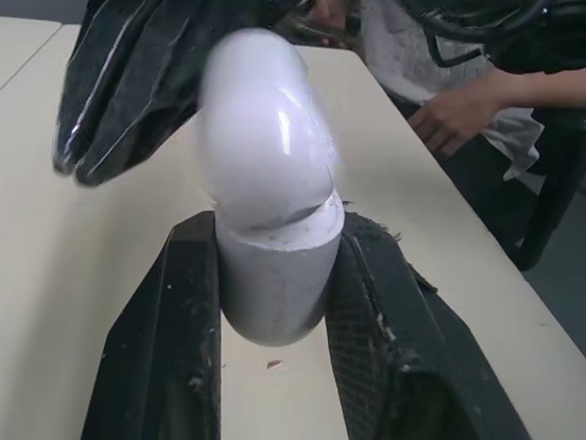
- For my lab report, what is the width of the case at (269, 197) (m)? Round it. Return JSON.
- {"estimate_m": 0.02}
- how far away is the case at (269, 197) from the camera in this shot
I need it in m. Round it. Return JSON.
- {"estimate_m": 0.07}
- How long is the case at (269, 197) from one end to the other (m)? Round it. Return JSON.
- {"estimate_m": 0.05}
